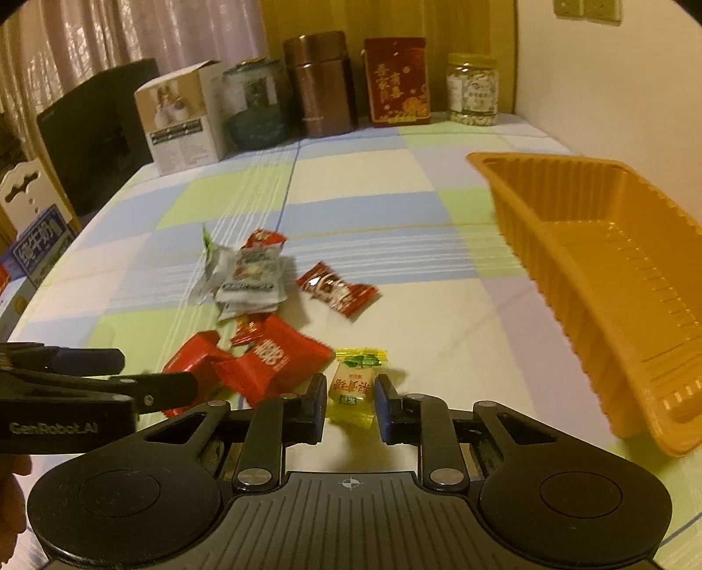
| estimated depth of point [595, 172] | 24.7 centimeters |
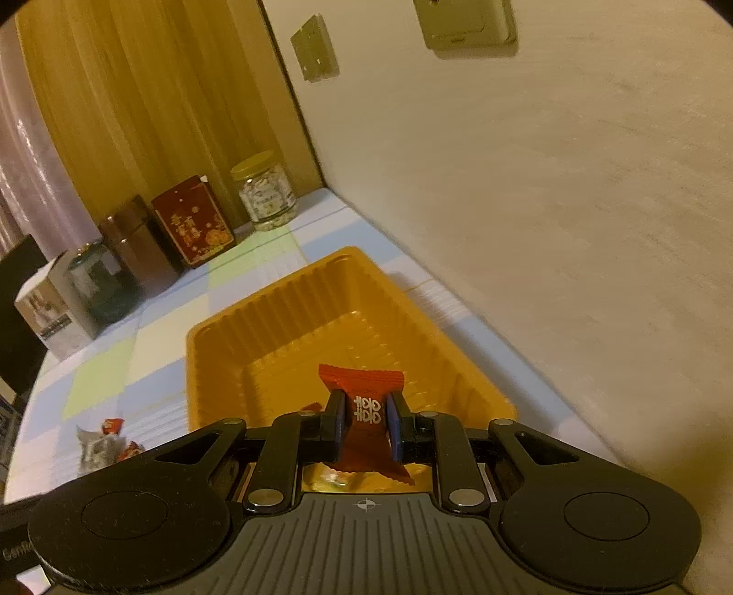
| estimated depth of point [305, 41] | 36.8 centimeters |
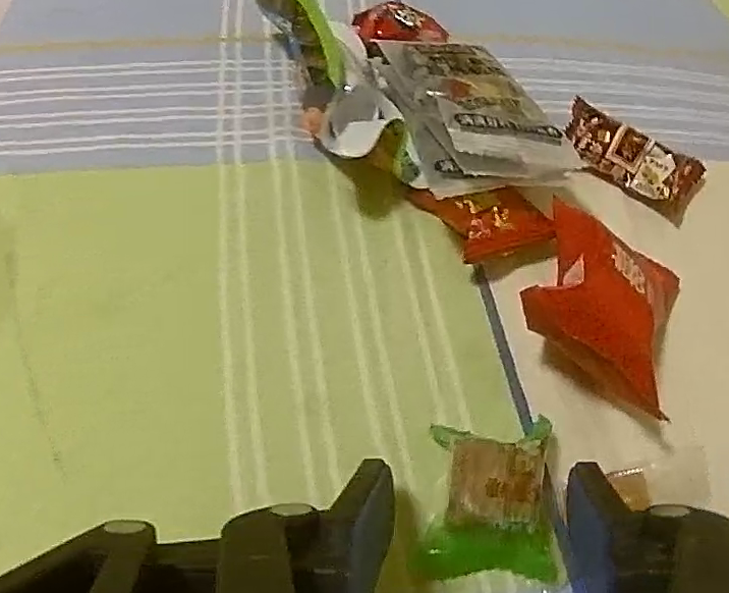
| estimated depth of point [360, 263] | 22.3 centimeters |
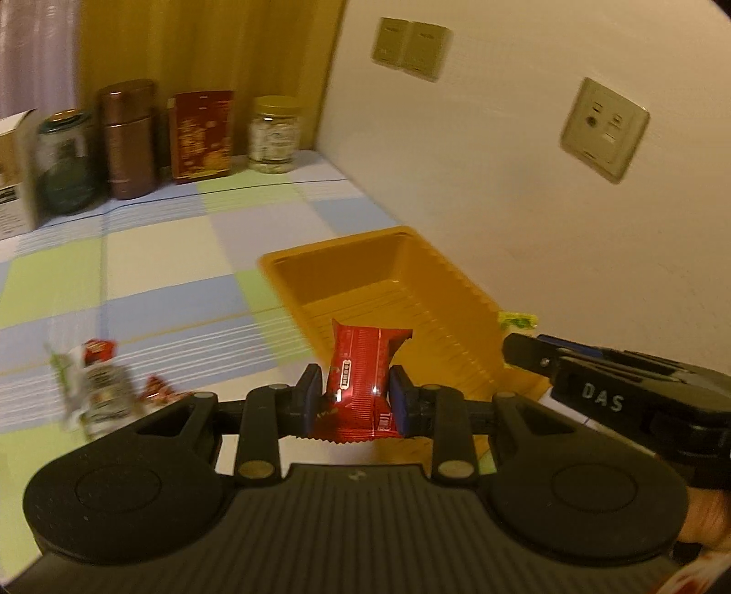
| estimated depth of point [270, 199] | 55.0 centimeters |
